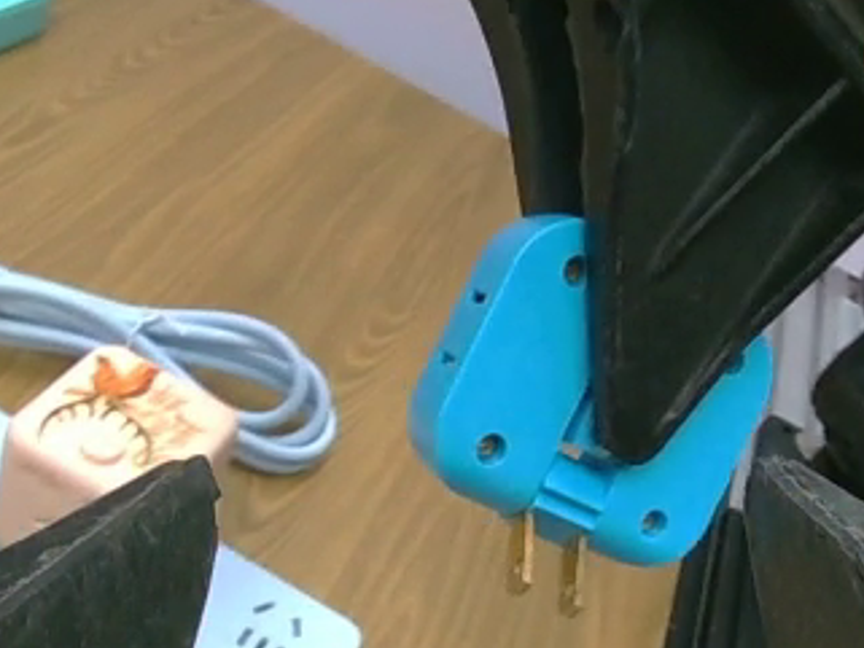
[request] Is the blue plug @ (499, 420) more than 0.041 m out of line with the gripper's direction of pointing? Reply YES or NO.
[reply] NO
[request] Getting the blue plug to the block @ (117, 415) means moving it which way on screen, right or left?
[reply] Left
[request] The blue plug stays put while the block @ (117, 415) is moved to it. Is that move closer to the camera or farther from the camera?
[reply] Closer
